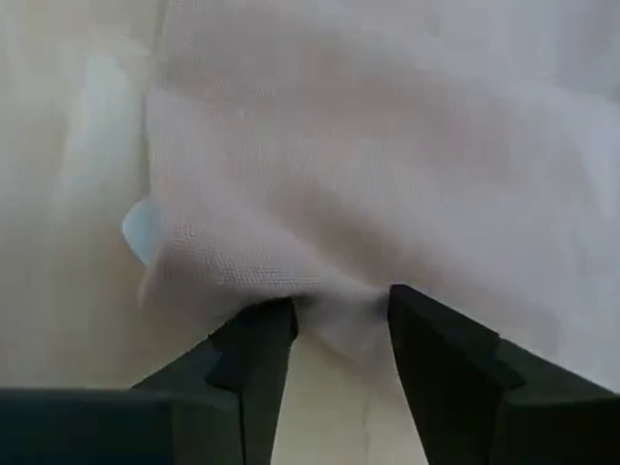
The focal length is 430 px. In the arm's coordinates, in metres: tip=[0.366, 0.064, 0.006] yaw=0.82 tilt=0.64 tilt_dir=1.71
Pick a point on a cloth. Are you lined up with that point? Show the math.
Cloth: at (445, 142)
Where the gripper would land if lowered vertically: (340, 306)
Offset right in the image ≈ 0.033 m
Offset up in the image ≈ 0.048 m
Image right, in the arm's axes = (cos(yaw), sin(yaw)) = (cos(0.82), sin(0.82)) = (0.682, 0.731)
Image up, in the arm's axes = (-sin(yaw), cos(yaw)) = (-0.731, 0.682)
Move = offset right * image right + offset up * image up = 0.033 * (0.682, 0.731) + 0.048 * (-0.731, 0.682) = (-0.013, 0.057) m
New position = tip + move = (0.366, 0.064) + (-0.013, 0.057) = (0.353, 0.121) m
Distance to move = sqrt((-0.013)^2 + 0.057^2) = 0.058 m
Lined up (within 0.02 m)? 0.058 >= 0.02, so no
